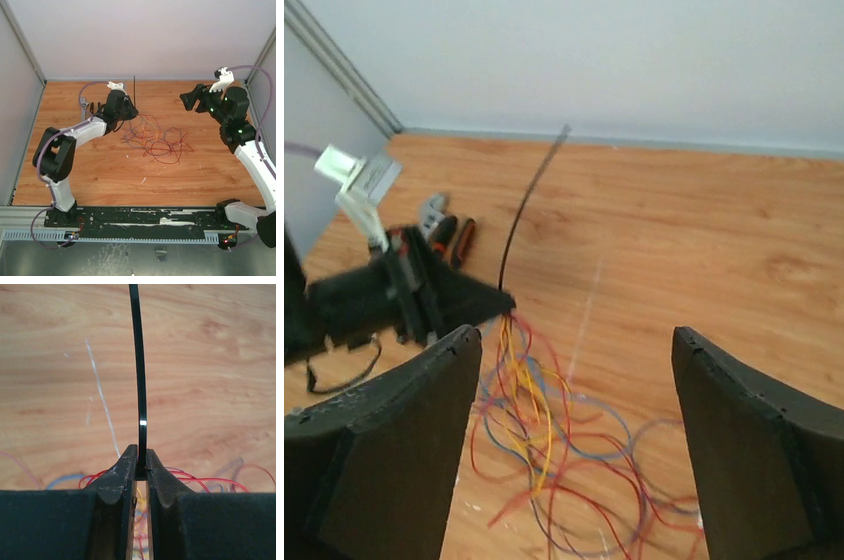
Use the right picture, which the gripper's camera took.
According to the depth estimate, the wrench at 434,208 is 708 mm from the camera.
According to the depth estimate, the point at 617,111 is 636 mm from the camera.
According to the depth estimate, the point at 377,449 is 77 mm from the camera.
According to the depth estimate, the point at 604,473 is 433 mm from the camera.
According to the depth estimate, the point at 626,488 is 418 mm from the camera.
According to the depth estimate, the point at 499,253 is 630 mm from the camera.
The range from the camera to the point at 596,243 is 576 mm.
